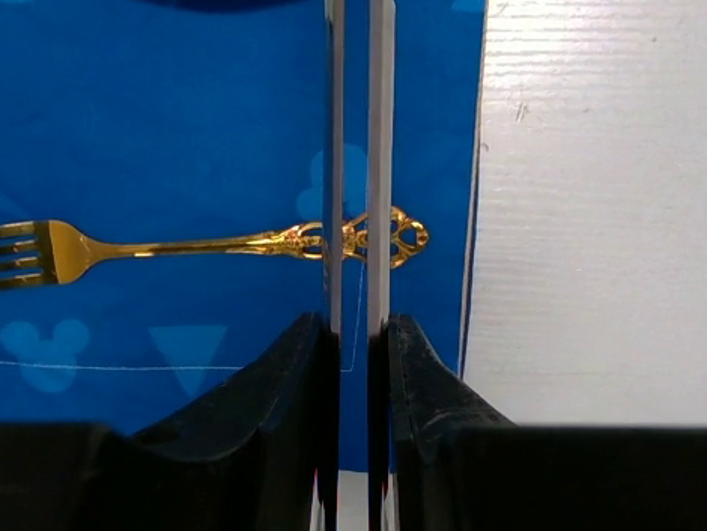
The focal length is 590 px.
What is the depth separation between pixel (423,360) and pixel (594,83), the farther of the two in centimeters?
=> 11.9 cm
For this image, is the camera closer to pixel (421,379) or not, when compared with pixel (551,340)? True or false?
=> true
What's the as-the-crow-flies distance from pixel (594,83) to pixel (208,140) in centimeters?
=> 15.4 cm
Compute the depth of pixel (202,357) in camera coordinates. Use centimeters.
=> 25.3 cm
Tell me the distance from the camera to pixel (208,140). Use centimeters.
=> 23.5 cm
Compute the depth of pixel (78,265) in camera coordinates. Use centimeters.
=> 24.7 cm
What's the spatial distance between pixel (551,340) and pixel (421,379) in centimeters?
=> 16.8 cm
